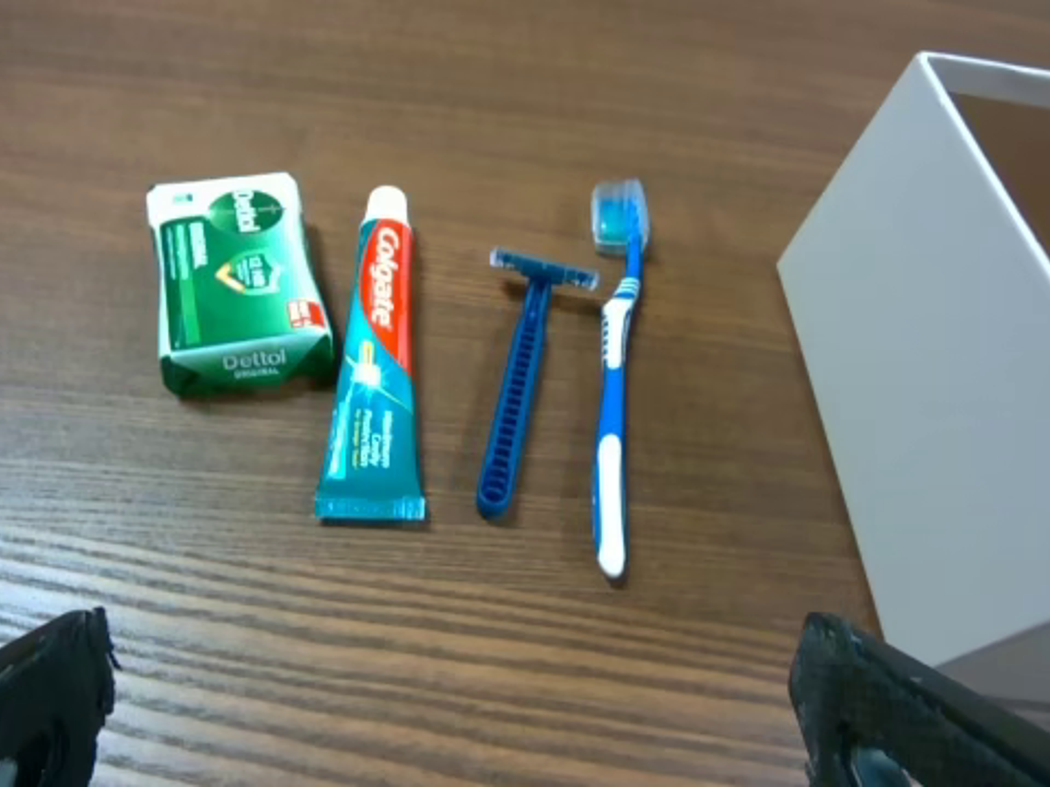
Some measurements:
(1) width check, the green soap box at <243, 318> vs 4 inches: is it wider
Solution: no
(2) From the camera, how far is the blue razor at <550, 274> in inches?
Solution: 11.2 inches
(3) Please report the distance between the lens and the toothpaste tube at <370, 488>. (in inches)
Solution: 8.8 inches
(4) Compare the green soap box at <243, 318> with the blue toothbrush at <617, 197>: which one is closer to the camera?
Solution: the green soap box
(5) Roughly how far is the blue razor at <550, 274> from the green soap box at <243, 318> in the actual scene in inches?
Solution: 4.8 inches
